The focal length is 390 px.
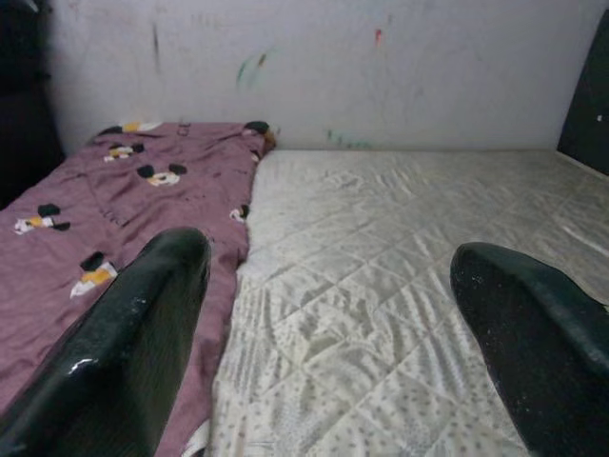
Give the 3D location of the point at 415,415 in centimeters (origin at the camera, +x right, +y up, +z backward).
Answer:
(13.9, -23.5, -48.2)

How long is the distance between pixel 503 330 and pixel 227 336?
56.1 cm

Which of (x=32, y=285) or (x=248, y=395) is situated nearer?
(x=248, y=395)

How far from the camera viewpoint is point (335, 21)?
1196mm

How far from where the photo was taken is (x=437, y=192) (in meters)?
1.061

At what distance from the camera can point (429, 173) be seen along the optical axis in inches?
46.58

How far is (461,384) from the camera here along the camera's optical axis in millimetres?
523

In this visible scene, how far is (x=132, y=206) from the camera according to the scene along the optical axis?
91.9 centimetres

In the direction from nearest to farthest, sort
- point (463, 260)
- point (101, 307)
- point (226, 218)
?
1. point (101, 307)
2. point (463, 260)
3. point (226, 218)

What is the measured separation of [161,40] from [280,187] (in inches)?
24.65

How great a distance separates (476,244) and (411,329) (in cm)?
55.6

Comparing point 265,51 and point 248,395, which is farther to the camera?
point 265,51

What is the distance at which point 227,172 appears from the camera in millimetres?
1096

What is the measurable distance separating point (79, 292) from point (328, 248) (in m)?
0.466

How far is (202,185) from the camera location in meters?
1.022

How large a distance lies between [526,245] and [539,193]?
31.6 cm

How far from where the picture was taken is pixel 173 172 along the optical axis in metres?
1.073

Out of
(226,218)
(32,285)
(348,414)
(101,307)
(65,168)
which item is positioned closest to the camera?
(101,307)

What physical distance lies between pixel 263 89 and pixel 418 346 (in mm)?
1002

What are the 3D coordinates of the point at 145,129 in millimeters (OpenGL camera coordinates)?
(-532, 331, -1275)

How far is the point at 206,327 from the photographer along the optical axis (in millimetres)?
573

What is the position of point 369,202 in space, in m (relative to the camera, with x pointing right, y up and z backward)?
(0.167, 0.068, -1.001)
